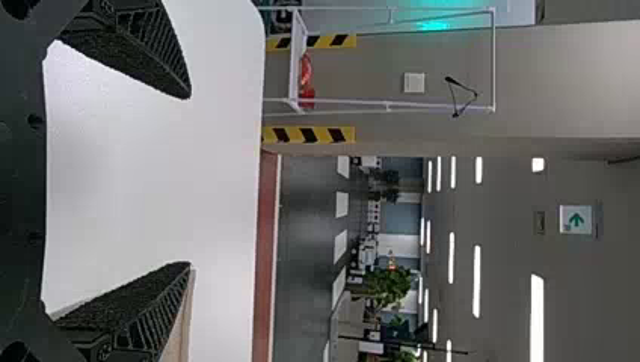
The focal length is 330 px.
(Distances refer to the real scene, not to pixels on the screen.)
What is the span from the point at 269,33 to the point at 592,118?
2.06 meters

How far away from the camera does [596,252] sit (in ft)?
8.55

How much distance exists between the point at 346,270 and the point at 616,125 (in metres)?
7.33

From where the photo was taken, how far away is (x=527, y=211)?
12.979ft

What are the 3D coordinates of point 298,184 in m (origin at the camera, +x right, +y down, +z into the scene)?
(-0.257, 0.061, 3.834)

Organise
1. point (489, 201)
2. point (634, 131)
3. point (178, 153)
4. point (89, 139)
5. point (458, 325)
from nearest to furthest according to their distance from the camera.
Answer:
1. point (89, 139)
2. point (178, 153)
3. point (634, 131)
4. point (489, 201)
5. point (458, 325)

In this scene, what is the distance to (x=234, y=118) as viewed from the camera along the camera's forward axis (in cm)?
45.9

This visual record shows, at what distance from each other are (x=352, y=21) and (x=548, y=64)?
121.7cm

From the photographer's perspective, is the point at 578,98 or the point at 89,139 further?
the point at 578,98

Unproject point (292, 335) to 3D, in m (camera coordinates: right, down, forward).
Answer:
(-0.321, 1.789, 3.728)

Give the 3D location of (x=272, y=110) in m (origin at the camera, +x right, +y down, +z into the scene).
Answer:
(-0.324, -0.468, 2.226)

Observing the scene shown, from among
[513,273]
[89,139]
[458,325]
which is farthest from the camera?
[458,325]

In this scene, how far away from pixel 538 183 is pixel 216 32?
4.22m

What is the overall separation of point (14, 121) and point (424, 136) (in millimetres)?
2076

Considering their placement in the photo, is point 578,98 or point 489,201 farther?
point 489,201

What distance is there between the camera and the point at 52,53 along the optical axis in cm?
21.3

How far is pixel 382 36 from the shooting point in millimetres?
2126

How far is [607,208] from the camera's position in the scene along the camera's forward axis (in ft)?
8.22

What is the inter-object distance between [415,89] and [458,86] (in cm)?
25.1

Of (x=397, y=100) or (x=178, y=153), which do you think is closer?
(x=178, y=153)

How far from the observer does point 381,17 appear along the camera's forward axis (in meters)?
2.14

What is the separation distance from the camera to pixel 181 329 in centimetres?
34.5

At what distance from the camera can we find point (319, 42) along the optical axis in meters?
2.20
